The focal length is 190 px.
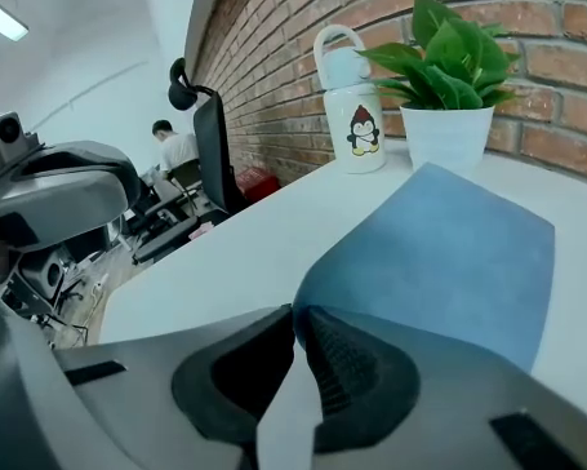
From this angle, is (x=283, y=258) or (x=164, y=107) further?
(x=164, y=107)

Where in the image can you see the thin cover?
(452, 257)

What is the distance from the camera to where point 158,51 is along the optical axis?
5.130 feet

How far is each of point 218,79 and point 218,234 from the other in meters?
1.278

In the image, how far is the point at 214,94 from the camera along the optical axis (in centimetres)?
55.1

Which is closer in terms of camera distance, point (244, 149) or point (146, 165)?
point (244, 149)

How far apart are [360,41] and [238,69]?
0.835 metres

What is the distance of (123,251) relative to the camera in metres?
2.269

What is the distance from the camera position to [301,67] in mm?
442

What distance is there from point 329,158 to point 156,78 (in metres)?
2.881

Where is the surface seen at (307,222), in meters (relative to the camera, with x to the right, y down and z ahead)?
(0.018, -0.015, 0.241)

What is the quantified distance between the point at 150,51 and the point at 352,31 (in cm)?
318.3

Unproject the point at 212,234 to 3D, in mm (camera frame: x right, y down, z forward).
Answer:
(-127, 1, 292)

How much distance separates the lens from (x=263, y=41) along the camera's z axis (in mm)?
478

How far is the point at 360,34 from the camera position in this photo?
255 mm

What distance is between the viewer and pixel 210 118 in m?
0.633

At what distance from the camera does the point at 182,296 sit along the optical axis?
0.210 meters

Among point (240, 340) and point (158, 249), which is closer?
point (240, 340)
